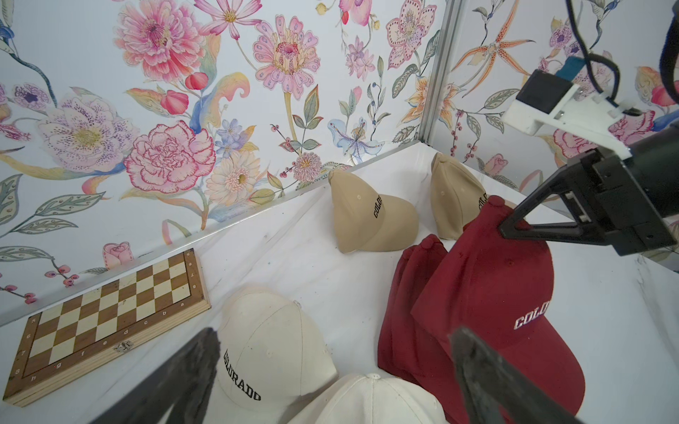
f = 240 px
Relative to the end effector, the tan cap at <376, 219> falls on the right.
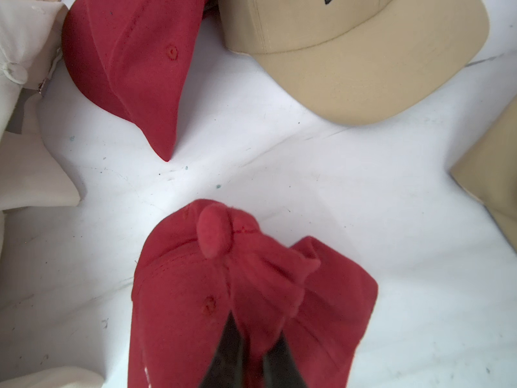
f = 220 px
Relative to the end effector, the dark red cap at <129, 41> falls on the left.
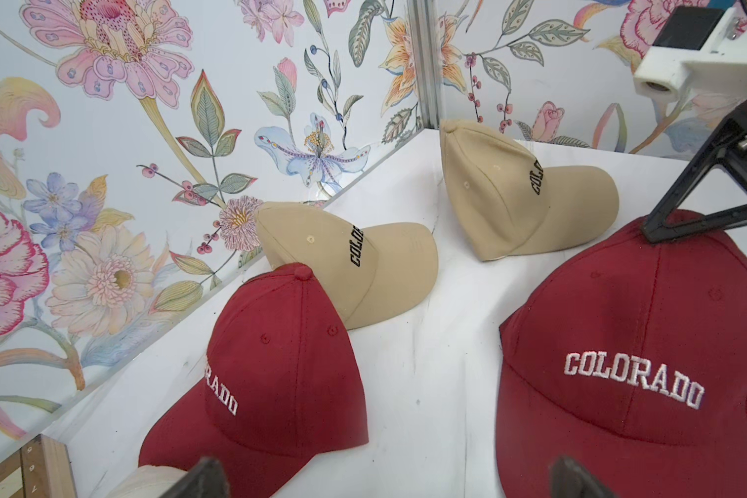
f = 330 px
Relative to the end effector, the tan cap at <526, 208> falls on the right.
